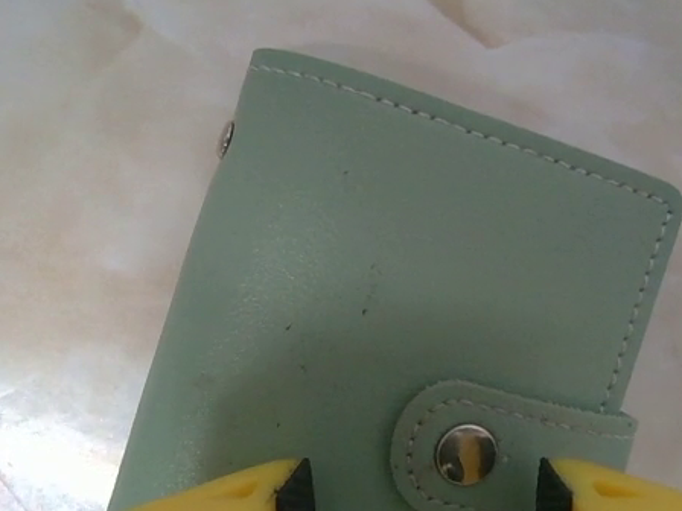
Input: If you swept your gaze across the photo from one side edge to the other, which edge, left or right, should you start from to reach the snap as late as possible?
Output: left
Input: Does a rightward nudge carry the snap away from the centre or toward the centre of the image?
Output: away from the centre
